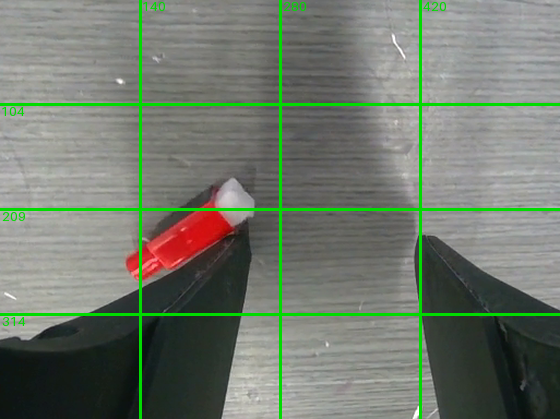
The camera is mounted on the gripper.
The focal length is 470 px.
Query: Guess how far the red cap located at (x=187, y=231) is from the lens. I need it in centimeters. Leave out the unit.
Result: 13.9
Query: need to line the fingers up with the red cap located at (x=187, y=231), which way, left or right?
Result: left
